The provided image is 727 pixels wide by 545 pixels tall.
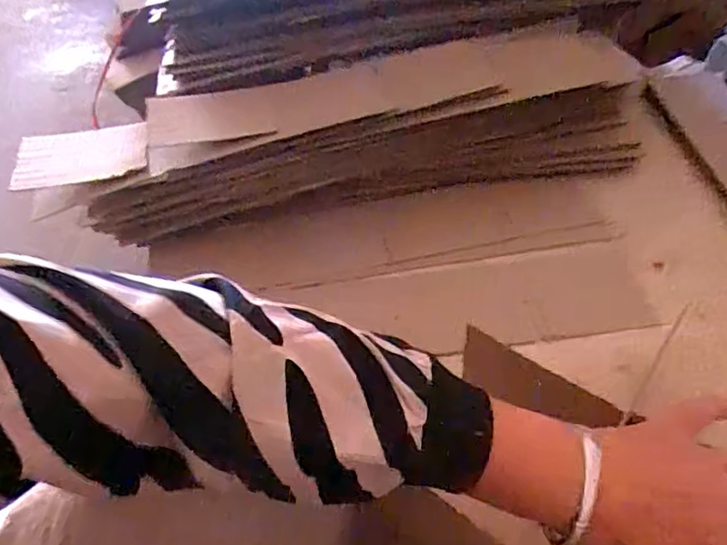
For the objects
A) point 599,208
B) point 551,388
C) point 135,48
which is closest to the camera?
point 551,388

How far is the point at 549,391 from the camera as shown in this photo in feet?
1.377

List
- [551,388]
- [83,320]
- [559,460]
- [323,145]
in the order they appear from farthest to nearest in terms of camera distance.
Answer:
[323,145] → [551,388] → [559,460] → [83,320]

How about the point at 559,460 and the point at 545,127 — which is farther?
the point at 545,127

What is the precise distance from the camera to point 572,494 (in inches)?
12.37

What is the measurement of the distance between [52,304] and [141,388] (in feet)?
0.174

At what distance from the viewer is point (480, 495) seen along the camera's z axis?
1.063 feet

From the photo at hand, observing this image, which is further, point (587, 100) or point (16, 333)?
point (587, 100)

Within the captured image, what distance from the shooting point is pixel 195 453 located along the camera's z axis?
28.8cm

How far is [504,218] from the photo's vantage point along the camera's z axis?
651 millimetres

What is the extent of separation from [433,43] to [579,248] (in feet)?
0.926

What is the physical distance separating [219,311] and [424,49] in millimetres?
483

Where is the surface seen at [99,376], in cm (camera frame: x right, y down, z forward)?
(-11.2, 4.4, 25.2)

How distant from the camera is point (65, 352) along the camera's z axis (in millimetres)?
240

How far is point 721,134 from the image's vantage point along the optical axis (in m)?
0.830

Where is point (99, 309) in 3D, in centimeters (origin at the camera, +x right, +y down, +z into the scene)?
(-11.8, 1.6, 26.3)

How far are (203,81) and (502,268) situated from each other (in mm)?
407

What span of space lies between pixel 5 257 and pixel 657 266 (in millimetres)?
600

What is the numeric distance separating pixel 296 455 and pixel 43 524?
18.9 cm

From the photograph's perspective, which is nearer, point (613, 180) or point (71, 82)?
point (613, 180)

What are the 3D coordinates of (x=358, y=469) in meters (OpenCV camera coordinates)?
(-0.002, 0.097, 0.296)

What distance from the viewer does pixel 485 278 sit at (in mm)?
612

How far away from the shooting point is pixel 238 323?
299 millimetres
